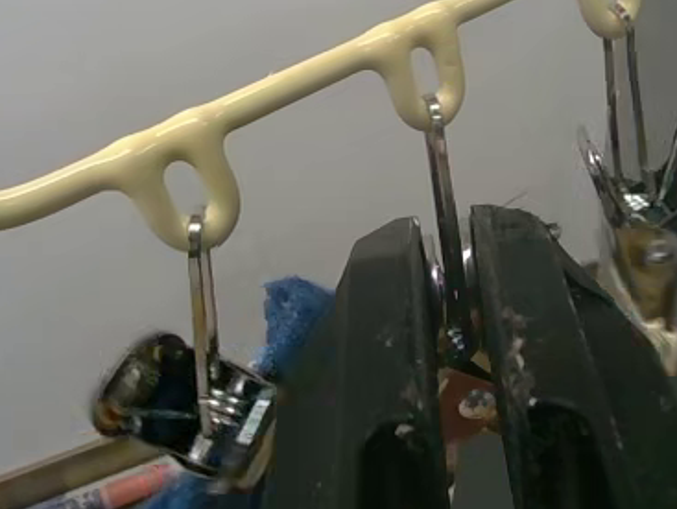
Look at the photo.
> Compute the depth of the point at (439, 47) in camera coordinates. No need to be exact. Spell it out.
five inches
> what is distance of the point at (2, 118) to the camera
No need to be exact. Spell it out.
twenty-three inches
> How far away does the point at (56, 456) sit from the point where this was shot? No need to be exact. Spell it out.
twenty-nine inches
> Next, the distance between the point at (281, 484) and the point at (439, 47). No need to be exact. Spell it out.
three inches
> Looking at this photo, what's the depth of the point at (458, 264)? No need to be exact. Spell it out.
four inches
